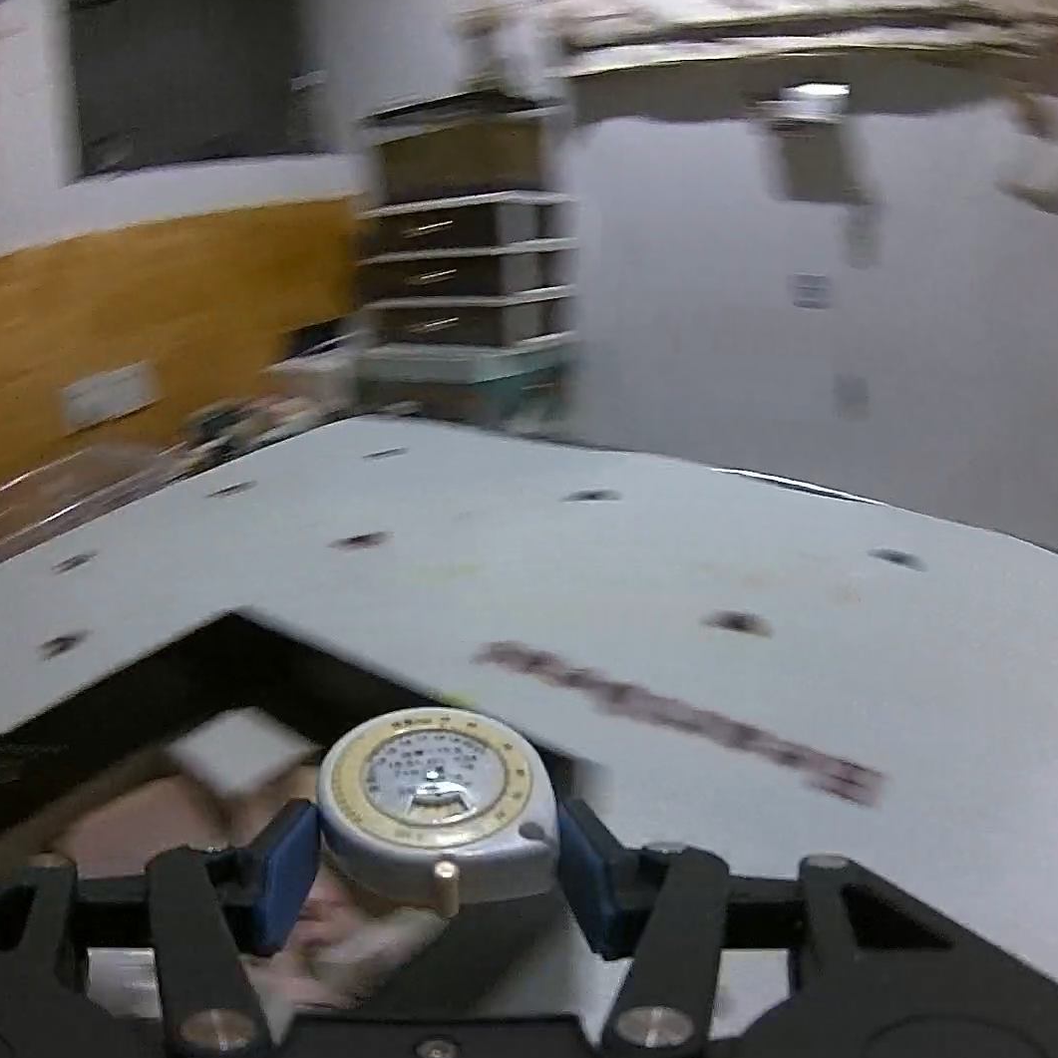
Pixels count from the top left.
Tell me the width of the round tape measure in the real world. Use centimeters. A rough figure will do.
4 centimetres.

